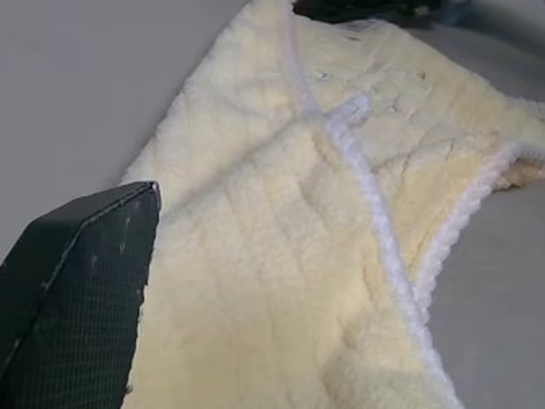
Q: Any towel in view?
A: Yes
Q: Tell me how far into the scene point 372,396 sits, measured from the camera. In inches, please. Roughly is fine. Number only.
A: 7
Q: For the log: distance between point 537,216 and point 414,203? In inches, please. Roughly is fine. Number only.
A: 3
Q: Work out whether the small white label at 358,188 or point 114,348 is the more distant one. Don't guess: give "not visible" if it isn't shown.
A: not visible
